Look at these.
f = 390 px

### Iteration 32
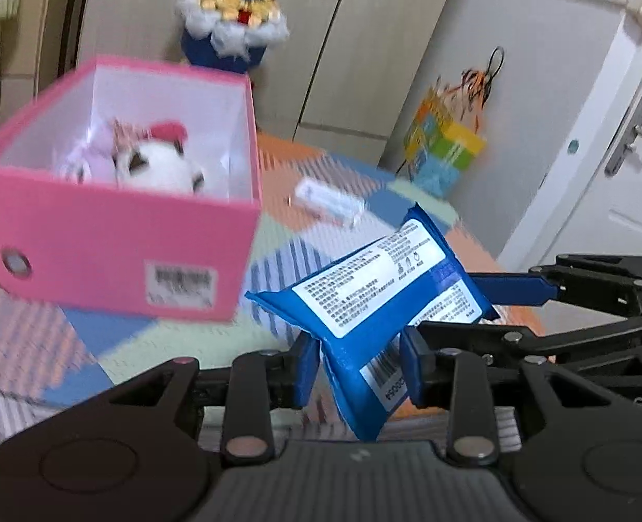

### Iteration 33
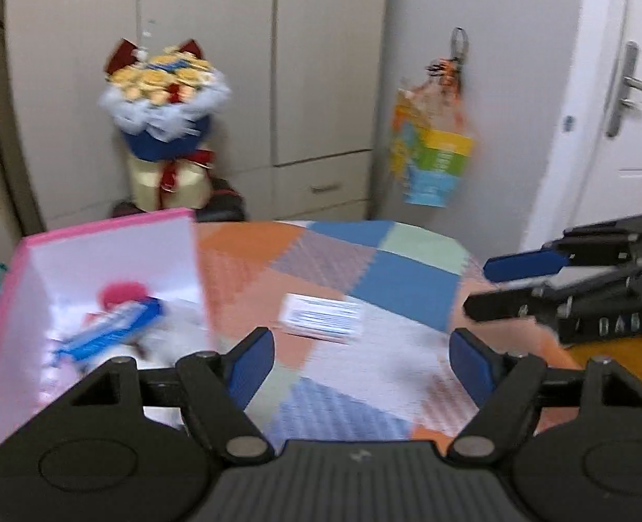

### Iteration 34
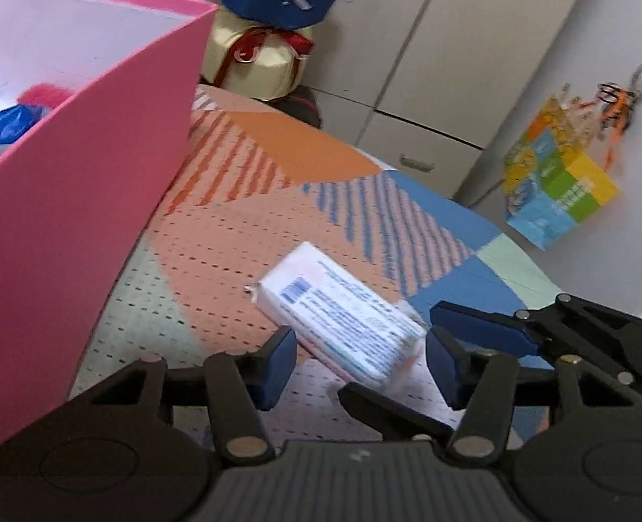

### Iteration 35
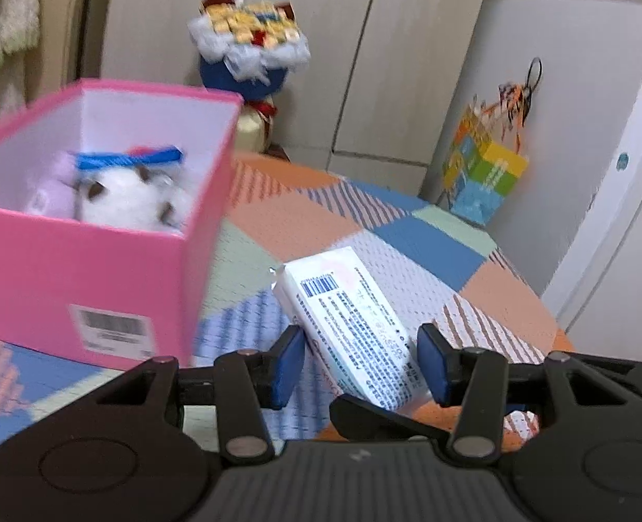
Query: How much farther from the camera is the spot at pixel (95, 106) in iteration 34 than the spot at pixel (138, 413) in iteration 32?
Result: 2.6 cm
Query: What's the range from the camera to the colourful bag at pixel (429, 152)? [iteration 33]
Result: 78.9 cm
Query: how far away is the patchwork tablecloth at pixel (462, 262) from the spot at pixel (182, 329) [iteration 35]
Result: 34.3 cm
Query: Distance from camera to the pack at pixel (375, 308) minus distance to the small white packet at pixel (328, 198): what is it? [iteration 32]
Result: -27.6 cm
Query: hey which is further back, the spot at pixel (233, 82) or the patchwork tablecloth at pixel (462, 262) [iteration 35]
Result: The spot at pixel (233, 82)
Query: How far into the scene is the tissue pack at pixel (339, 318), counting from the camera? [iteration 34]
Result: 17.8 cm
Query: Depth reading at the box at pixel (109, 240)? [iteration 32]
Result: 21.1 cm
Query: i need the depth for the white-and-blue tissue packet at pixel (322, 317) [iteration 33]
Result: 39.4 cm
